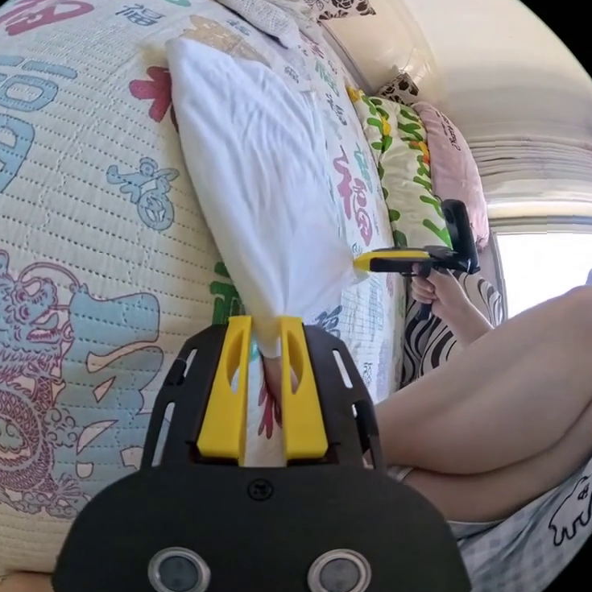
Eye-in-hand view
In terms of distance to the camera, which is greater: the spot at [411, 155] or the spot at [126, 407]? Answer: The spot at [411, 155]
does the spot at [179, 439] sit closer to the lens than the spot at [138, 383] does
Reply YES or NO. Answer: YES
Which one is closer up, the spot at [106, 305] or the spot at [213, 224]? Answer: The spot at [106, 305]
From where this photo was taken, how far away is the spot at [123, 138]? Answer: 12.3 cm
